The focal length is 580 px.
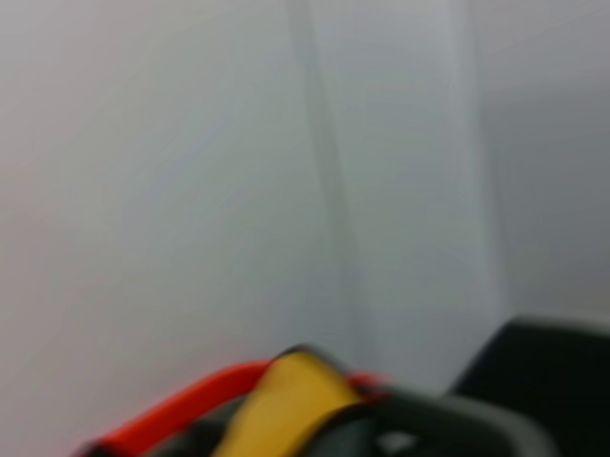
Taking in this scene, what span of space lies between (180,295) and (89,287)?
82 millimetres

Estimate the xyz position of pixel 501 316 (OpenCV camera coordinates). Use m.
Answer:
(0.310, 0.131, 0.892)

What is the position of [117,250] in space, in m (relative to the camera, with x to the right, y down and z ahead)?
(-0.134, 0.015, 0.431)

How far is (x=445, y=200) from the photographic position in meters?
0.840

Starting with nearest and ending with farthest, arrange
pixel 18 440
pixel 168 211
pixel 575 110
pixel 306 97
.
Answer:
pixel 18 440
pixel 168 211
pixel 306 97
pixel 575 110

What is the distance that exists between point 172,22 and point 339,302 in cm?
34.1

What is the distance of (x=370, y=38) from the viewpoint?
0.707 metres

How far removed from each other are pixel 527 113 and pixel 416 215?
21.1 cm

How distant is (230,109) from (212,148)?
0.044 m

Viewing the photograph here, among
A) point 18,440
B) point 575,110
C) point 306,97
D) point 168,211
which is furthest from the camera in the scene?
point 575,110

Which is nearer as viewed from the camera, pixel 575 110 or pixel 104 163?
pixel 104 163

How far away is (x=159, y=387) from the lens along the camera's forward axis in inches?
17.98

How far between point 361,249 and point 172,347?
29.1cm

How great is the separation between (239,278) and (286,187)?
4.47 inches

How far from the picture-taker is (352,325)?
26.43 inches

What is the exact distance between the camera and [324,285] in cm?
63.2

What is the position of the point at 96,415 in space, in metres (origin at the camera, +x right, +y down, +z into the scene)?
(-0.143, 0.131, 0.415)

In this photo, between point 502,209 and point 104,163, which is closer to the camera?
point 104,163

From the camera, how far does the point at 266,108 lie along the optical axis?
22.43 inches

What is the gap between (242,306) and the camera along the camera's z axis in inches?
20.89

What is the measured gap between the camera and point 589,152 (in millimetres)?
781

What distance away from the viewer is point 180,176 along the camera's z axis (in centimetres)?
47.9

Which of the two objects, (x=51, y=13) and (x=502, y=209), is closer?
(x=51, y=13)
